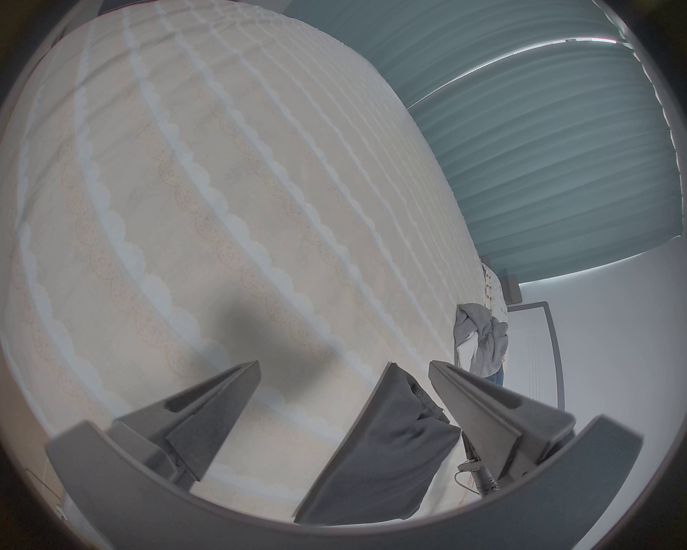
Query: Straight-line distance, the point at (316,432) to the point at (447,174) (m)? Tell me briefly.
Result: approx 1.587 m
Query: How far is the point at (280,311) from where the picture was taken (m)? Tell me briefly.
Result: Depth: 0.149 m.
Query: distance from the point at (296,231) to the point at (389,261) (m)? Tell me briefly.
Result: That's roughly 0.154 m.
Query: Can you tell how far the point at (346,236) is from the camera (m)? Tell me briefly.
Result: I'd say 0.222 m.
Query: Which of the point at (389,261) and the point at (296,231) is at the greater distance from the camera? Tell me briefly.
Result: The point at (389,261), by depth.
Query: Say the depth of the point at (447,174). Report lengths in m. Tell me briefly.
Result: Its depth is about 1.168 m.
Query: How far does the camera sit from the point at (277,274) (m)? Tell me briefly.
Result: It's roughly 0.154 m from the lens.
